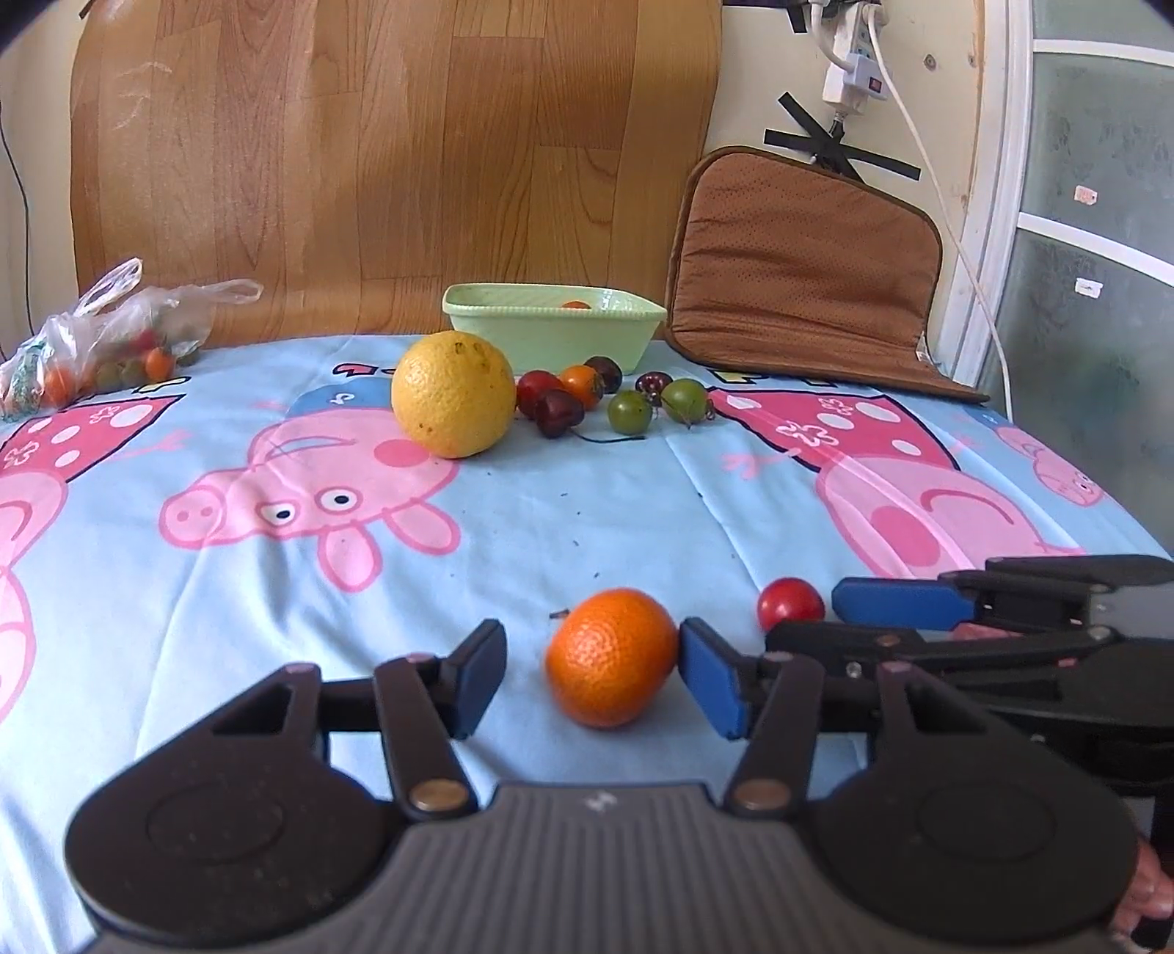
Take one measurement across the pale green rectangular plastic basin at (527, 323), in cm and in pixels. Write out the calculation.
True size ≈ 14.9 cm
Edge pixels: (453, 327), (654, 332)
Apparent size = √((654 − 453)² + (332 − 327)²) = 201 px
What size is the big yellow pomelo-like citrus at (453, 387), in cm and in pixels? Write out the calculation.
True size ≈ 6.4 cm
Edge pixels: (453, 330), (453, 458)
Apparent size = 458 − 330 = 128 px
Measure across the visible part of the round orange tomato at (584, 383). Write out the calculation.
True size ≈ 2.8 cm
Edge pixels: (569, 367), (599, 399)
Apparent size = √((599 − 569)² + (399 − 367)²) = 44 px
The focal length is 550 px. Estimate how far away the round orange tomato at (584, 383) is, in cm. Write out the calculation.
Depth = focal length × true size / apparent size = 550 × 2.8 / 44 = 35.0 cm
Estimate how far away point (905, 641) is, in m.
0.130
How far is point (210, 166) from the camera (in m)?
0.382
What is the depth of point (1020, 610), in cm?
14.2
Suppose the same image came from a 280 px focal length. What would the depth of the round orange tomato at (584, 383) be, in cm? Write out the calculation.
Depth = focal length × true size / apparent size = 280 × 2.8 / 44 = 17.8 cm
